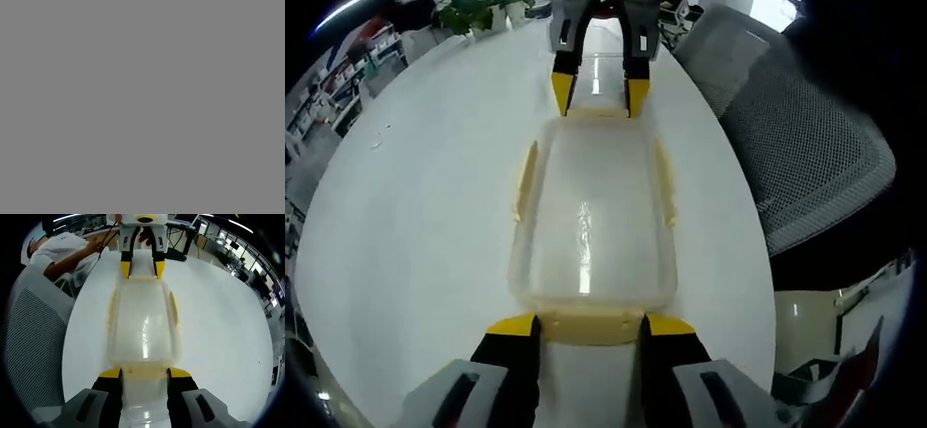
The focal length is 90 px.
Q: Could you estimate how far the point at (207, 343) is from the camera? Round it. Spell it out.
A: Fifteen centimetres.
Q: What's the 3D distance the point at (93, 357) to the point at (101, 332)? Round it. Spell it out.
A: Four centimetres.
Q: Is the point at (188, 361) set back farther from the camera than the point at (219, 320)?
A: No.
